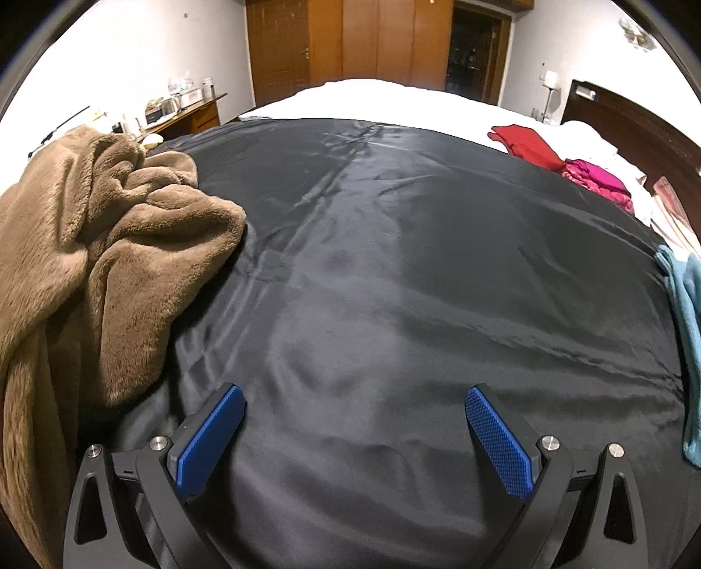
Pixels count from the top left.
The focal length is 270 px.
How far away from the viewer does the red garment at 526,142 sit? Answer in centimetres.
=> Depth: 69.2cm.
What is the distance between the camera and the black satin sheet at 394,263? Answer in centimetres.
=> Maybe 16.1cm.
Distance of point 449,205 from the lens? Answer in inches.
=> About 7.8in from the camera.
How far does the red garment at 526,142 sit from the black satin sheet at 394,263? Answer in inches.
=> Somewhere around 38.7in.
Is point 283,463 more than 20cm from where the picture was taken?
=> no
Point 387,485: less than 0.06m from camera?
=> no
